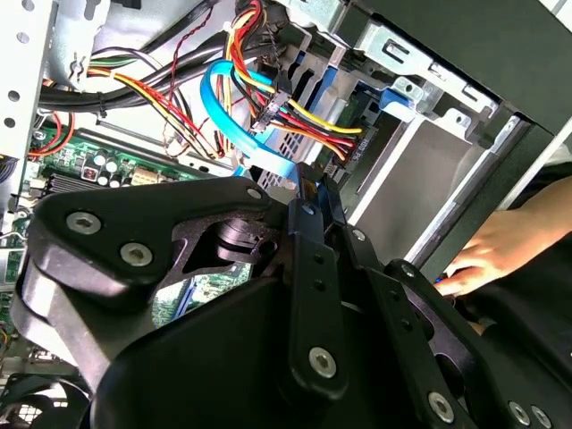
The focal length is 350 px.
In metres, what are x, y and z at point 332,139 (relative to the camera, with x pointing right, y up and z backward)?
(0.022, 0.034, -0.165)

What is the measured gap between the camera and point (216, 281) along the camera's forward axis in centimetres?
37.7

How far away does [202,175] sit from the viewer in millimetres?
316

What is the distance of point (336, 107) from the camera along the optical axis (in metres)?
0.17

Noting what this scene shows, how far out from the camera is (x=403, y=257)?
0.684 feet

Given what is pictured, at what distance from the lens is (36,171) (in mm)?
266

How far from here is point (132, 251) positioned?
0.234 feet

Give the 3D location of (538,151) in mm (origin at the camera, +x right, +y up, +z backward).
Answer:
(130, 32, -179)

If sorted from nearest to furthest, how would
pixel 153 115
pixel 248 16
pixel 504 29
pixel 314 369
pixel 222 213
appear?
pixel 314 369, pixel 222 213, pixel 504 29, pixel 248 16, pixel 153 115

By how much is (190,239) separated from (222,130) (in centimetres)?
6.9

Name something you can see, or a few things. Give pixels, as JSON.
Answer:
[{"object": "light-blue data cable", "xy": [213, 107]}]

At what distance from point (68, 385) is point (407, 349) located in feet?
1.19

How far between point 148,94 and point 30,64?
9.6 centimetres

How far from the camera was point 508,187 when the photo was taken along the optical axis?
0.617 ft

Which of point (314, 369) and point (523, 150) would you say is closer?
point (314, 369)

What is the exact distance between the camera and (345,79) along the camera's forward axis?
0.18m

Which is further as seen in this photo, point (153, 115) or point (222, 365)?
point (153, 115)

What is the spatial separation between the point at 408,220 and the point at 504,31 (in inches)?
4.99
